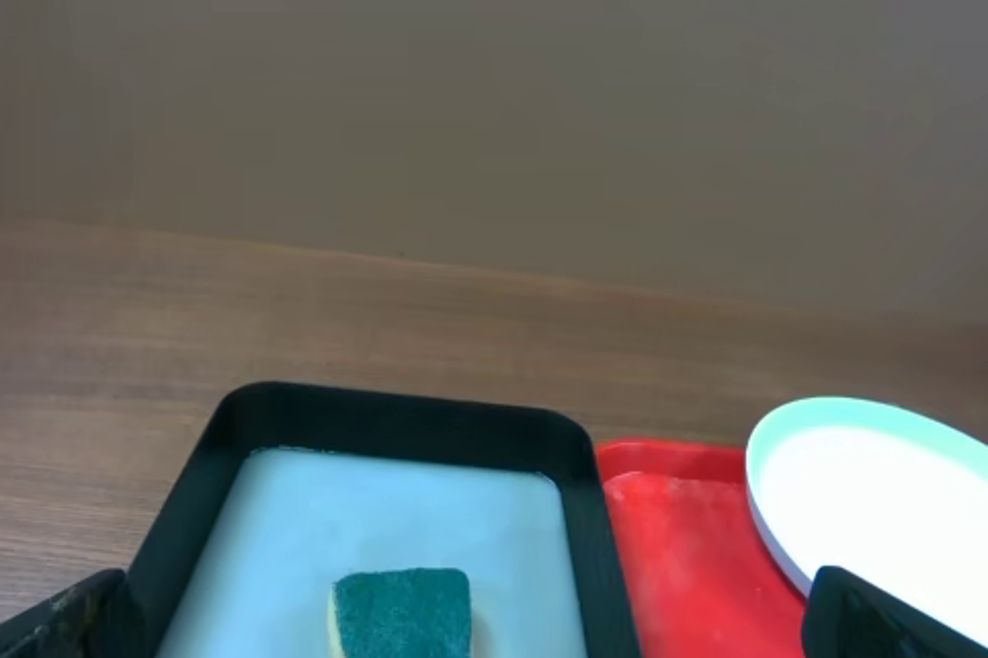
- How far is it from the fingertips to the sponge? Answer in mm.
- ~165 mm
